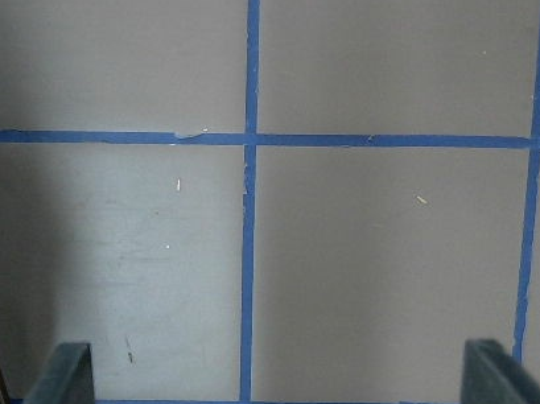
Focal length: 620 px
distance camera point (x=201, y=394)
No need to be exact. Its depth is about 54 cm.
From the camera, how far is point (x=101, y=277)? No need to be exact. That's 52 cm.
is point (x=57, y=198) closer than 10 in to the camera No.
